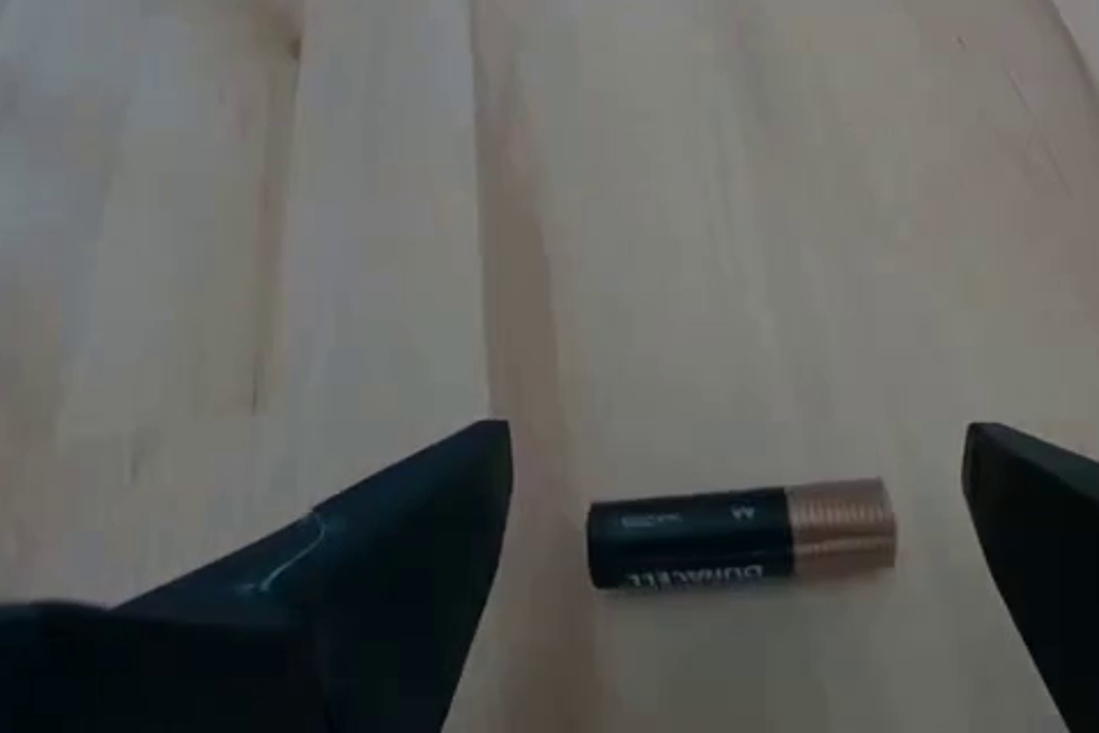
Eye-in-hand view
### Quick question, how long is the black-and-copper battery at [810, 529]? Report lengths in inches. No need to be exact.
2

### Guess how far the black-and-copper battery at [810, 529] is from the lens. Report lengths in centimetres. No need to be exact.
12

